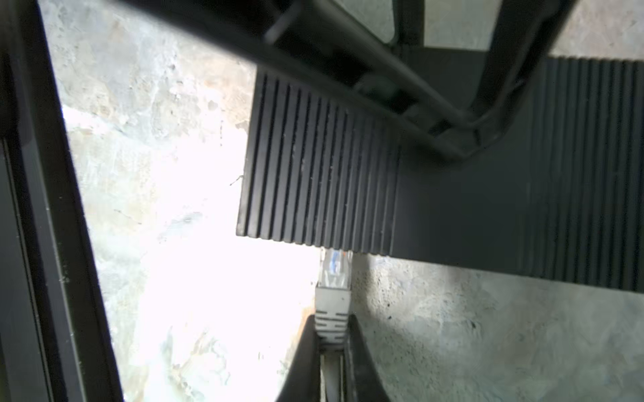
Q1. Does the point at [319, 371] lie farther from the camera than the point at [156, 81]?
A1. No.

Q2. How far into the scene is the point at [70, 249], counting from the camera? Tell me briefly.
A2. 4.4 inches or so.

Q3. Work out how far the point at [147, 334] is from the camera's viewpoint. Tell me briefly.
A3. Depth: 4.2 inches.

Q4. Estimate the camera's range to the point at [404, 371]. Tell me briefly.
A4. 3.7 inches, roughly.

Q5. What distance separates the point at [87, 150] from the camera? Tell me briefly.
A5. 4.5 inches from the camera.

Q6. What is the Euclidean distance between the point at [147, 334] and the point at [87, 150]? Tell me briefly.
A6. My estimate is 3.5 inches.

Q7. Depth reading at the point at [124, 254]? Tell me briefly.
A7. Close to 4.3 inches.

